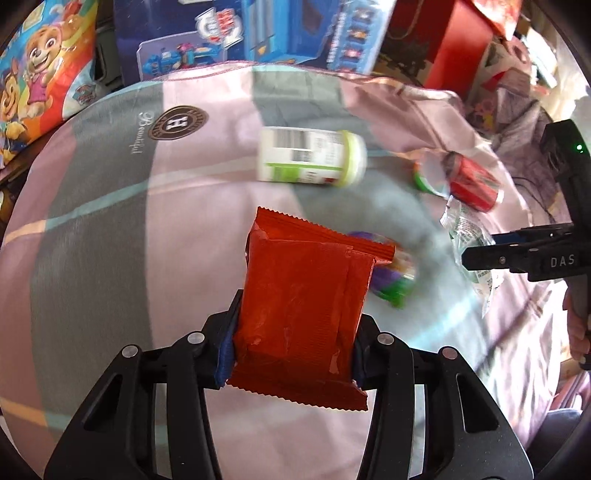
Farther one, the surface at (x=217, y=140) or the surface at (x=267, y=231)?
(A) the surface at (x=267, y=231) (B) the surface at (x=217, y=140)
B
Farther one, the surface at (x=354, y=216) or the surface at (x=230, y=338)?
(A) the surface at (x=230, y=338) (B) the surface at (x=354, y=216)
B
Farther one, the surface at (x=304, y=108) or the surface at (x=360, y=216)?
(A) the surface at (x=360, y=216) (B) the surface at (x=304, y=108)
B
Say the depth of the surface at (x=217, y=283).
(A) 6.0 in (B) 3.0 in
A
